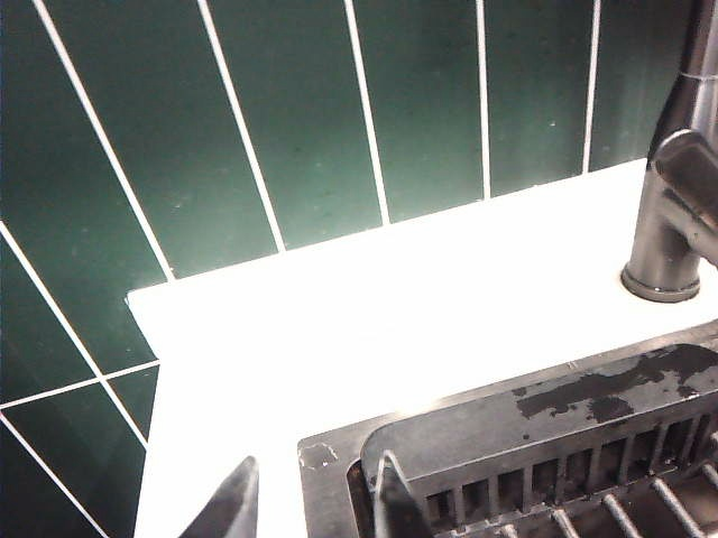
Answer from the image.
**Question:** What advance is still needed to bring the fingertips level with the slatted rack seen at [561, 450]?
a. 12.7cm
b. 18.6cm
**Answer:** a

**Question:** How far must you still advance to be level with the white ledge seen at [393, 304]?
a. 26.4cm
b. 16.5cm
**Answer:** a

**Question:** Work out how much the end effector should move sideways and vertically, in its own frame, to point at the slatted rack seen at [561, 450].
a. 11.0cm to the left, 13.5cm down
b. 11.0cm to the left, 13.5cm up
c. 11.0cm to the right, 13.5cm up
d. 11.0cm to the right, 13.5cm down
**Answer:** d

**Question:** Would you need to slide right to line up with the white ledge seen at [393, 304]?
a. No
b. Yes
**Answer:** b

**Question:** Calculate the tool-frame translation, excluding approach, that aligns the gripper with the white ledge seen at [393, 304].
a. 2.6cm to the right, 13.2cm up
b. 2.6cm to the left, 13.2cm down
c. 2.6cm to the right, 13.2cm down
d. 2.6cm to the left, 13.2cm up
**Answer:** c

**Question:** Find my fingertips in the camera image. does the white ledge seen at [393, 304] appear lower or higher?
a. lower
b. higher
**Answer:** b

